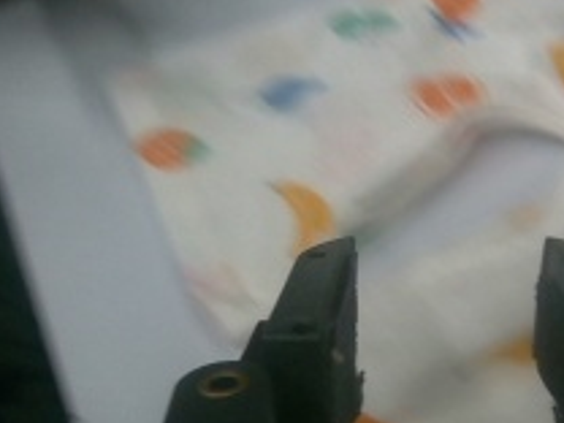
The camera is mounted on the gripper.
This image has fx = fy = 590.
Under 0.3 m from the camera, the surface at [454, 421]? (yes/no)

Yes

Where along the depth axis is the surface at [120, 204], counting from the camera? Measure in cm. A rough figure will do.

25 cm

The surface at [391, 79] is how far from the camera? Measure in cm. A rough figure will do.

26 cm

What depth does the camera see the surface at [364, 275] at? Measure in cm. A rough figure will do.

20 cm

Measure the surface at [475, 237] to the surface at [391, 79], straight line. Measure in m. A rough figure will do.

0.09 m

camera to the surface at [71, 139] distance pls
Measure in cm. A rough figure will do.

28 cm

